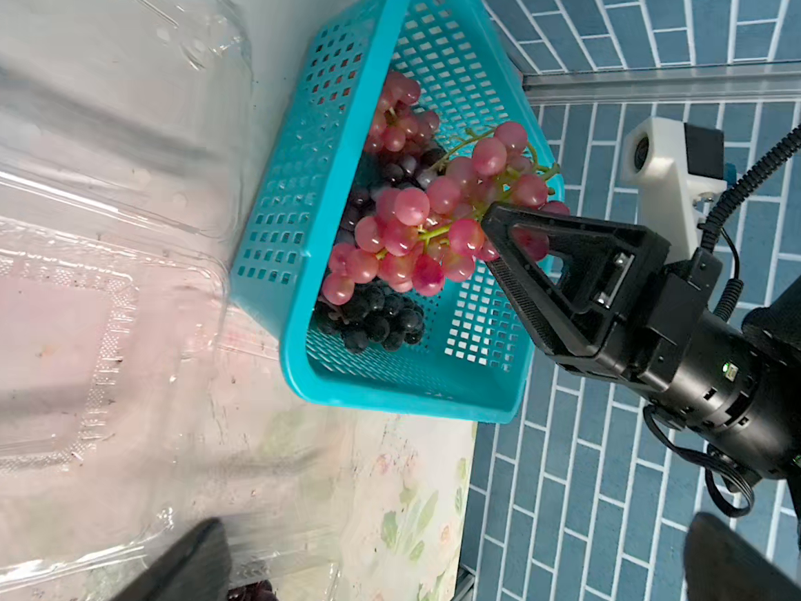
Prompt: What's the along-axis gap between the gripper tips and the teal basket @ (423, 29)? Tell me briefly.
Response: 30.4 centimeters ahead.

Prompt: Could you tell me how far to the left or right the teal basket is from the fingers? Tell me briefly.
Response: 2.5 centimeters to the left or so.

Prompt: Going by the picture from the wrist, should the gripper shift up or shift down to point at the teal basket? Answer in a sentence.
Response: Shift up.

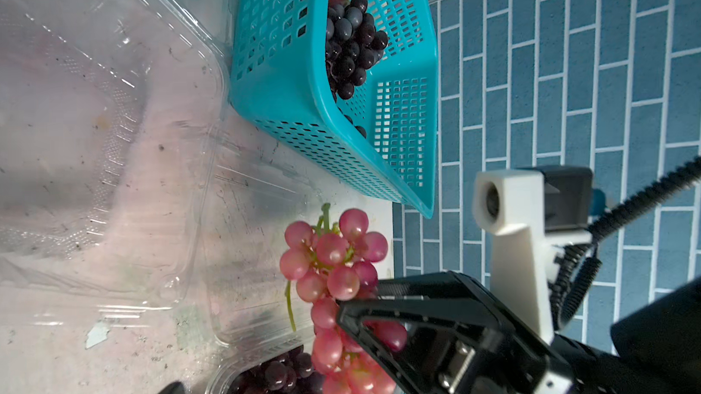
Prompt: What's the along-axis gap between the gripper tips and the teal basket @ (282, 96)? Tell me briefly.
Response: 13.4 centimeters ahead.

Prompt: Could you tell me how far to the left or right the teal basket is from the fingers? Tell me briefly.
Response: 3.0 centimeters to the left or so.

Prompt: Going by the picture from the wrist, should the gripper shift up or shift down to point at the teal basket? Answer in a sentence.
Response: Shift up.

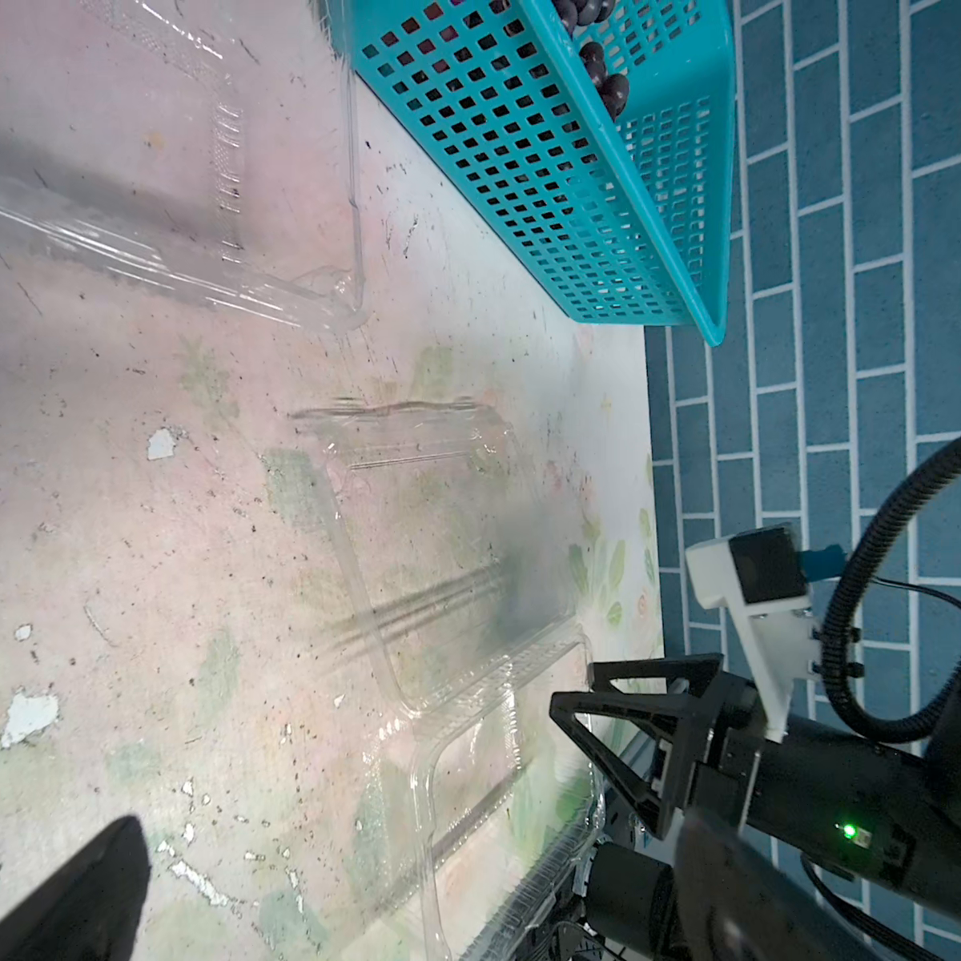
Prompt: What's the along-axis gap between the gripper tips and the teal basket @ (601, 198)? Tell me briefly.
Response: 26.8 centimeters ahead.

Prompt: Could you tell me how far to the left or right the teal basket is from the fingers? Tell me briefly.
Response: 10.2 centimeters to the right or so.

Prompt: Going by the picture from the wrist, should the gripper shift up or shift down to point at the teal basket? Answer in a sentence.
Response: Shift up.

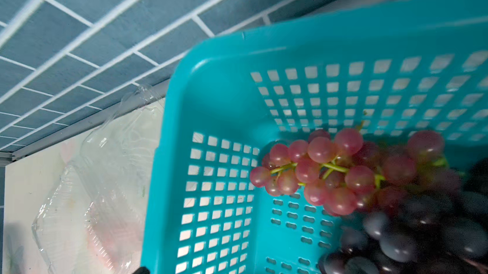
Prompt: What's the along-axis gap between the gripper tips and the teal basket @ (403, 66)? Tell me briefly.
Response: 4.5 centimeters ahead.

Prompt: Could you tell me how far to the left or right the teal basket is from the fingers? Tell me briefly.
Response: 8.0 centimeters to the right or so.

Prompt: Going by the picture from the wrist, should the gripper shift up or shift down to point at the teal basket? Answer in a sentence.
Response: Shift up.

